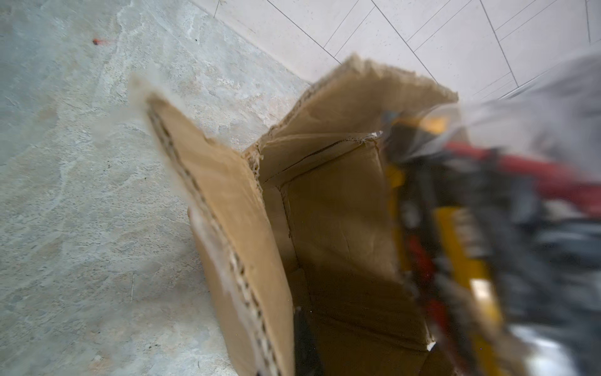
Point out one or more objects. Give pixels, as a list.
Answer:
- bag (545, 119)

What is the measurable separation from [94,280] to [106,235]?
39mm

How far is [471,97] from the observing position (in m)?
0.65

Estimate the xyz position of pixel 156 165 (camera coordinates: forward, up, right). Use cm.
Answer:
(25.3, 3.9, -16.1)

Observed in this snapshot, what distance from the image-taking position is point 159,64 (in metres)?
0.31

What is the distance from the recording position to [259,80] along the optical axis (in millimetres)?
431

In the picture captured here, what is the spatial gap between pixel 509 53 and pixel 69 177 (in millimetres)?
902

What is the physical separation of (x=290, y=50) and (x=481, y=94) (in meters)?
0.60

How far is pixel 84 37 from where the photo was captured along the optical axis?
10.16 inches

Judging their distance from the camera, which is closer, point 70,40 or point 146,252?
point 146,252

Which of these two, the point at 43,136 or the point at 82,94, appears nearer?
the point at 43,136

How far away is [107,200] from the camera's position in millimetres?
213

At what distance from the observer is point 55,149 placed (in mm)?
203

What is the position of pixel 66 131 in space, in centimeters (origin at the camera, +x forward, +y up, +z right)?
(21.3, 6.7, -22.8)

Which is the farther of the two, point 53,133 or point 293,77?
point 293,77

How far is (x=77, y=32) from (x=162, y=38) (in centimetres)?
10.2

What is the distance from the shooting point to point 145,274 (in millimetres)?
210

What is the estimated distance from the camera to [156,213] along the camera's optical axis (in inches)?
9.24
